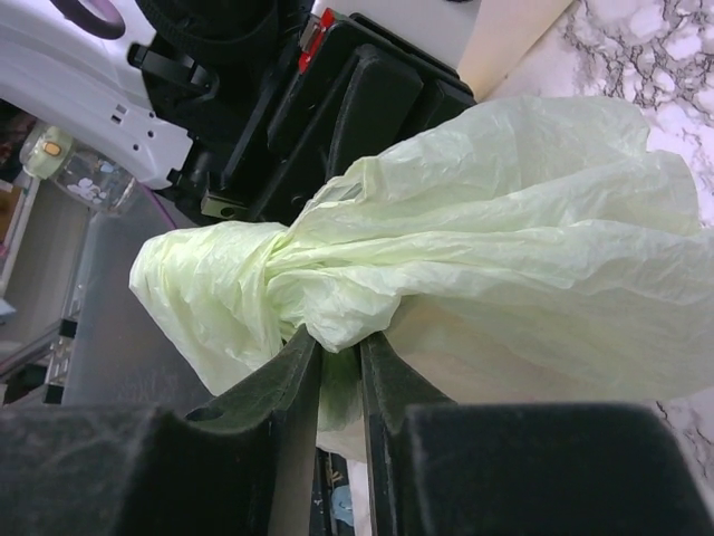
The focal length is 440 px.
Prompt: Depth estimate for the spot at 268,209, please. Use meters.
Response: It's 0.169 meters away.

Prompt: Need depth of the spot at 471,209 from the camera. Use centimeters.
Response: Maybe 12.3 centimeters.

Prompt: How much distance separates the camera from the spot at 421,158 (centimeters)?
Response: Estimated at 12.4 centimeters.

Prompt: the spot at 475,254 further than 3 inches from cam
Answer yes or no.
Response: Yes.

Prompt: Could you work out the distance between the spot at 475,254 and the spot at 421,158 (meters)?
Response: Estimated: 0.032 meters.

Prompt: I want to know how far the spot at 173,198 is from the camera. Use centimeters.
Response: Maybe 44.8 centimeters.

